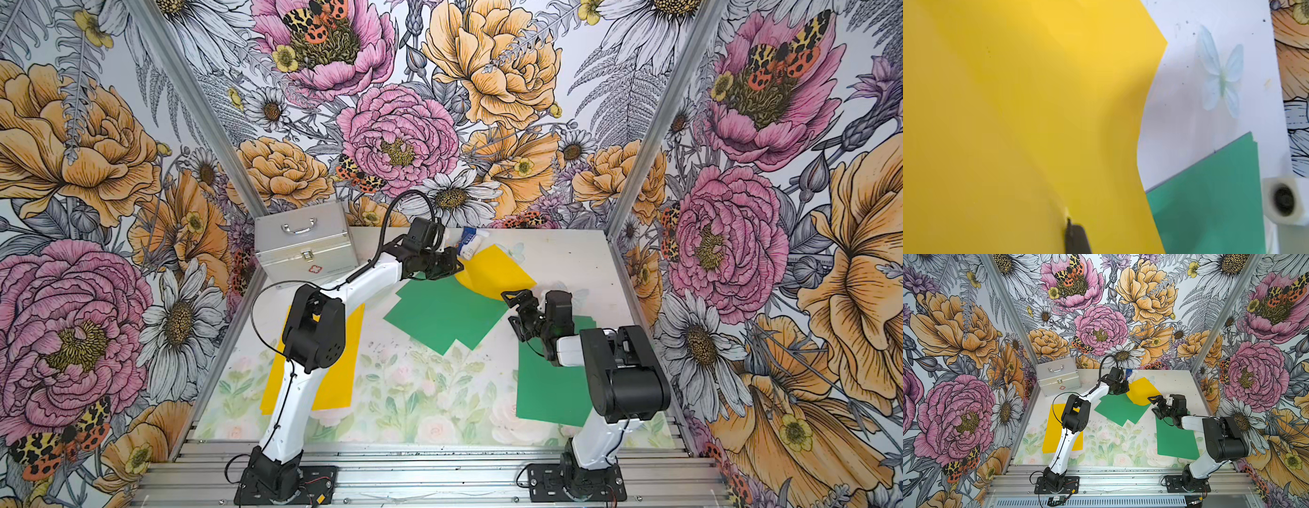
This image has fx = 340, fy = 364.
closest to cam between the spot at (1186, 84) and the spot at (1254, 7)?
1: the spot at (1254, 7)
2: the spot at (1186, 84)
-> 2: the spot at (1186, 84)
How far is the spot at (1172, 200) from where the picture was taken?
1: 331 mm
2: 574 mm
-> 1: 331 mm
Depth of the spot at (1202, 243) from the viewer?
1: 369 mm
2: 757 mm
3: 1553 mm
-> 1: 369 mm
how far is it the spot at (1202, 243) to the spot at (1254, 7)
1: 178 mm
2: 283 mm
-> 2: 283 mm
